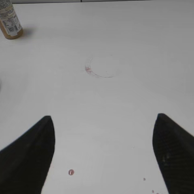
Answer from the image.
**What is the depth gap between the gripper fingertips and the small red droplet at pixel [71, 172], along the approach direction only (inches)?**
5.2

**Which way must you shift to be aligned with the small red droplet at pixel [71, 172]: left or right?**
left

